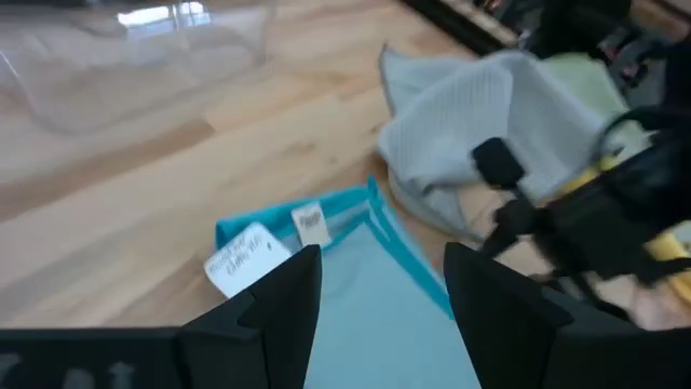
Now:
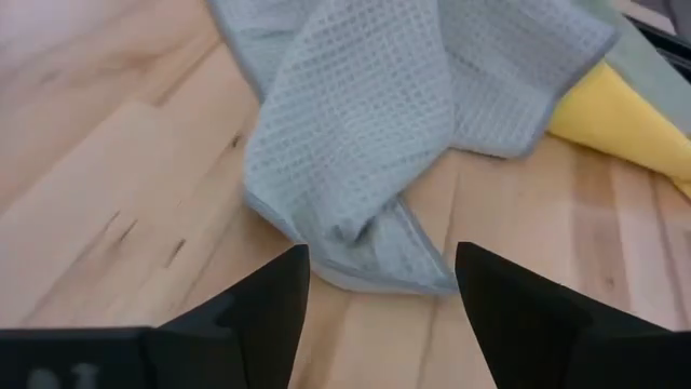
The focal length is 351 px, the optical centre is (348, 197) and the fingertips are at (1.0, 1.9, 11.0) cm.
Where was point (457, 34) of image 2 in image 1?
[517, 112]
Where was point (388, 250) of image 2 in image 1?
[437, 204]
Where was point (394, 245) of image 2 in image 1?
[441, 203]
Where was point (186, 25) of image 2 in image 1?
[365, 69]
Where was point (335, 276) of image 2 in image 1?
[409, 202]
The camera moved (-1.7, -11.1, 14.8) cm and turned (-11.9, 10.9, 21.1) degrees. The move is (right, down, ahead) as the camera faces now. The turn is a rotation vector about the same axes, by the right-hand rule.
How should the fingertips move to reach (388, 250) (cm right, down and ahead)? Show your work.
Match in image 1: (437, 204)
Lens distortion: small
Corrected for the turn = (437, 204) rotated by (11.9, -10.9, -21.1) degrees = (354, 112)
Parallax in y = 112 - 250 = -138 px
Pixels from centre = 112 - 197 = -85 px
Depth = (focal length × move down - pixels from centre × move ahead) / parallax = (351 × (-11.1) - (-85) × 14.8) / (-138) = (-3896.1 - (-1258)) / (-138) = -2638.1 / (-138) = 19.1 cm
Right of the camera = (x - centre x) × depth / focal length = (388 - 348) × 19.1 / 351 = 2.2 cm
Down from the camera = (y - centre y) × depth / focal length = (250 - 197) × 19.1 / 351 = 2.9 cm
From the fingertips = (right, down, depth) - fingertips = (2.2, 2.9, 19.1) - (1.0, 1.9, 11.0) = (1.2, 1.0, 8.1) cm
Would the fingertips close on that exact spot? no
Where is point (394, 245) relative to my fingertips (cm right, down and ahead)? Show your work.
Match in image 1: (441, 203)
Lens distortion: small
Corrected for the turn = (441, 203) rotated by (11.9, -10.9, -21.1) degrees = (358, 110)
Parallax in y = 110 - 245 = -135 px
Pixels from centre = 110 - 197 = -87 px
Depth = (focal length × move down - pixels from centre × move ahead) / parallax = (351 × (-11.1) - (-87) × 14.8) / (-135) = (-3896.1 - (-1287.6)) / (-135) = -2608.5 / (-135) = 19.3 cm
Right of the camera = (x - centre x) × depth / focal length = (394 - 348) × 19.3 / 351 = 2.5 cm
Down from the camera = (y - centre y) × depth / focal length = (245 - 197) × 19.3 / 351 = 2.6 cm
From the fingertips = (right, down, depth) - fingertips = (2.5, 2.6, 19.3) - (1.0, 1.9, 11.0) = (1.5, 0.7, 8.3) cm
Would the fingertips close on that exact spot? no
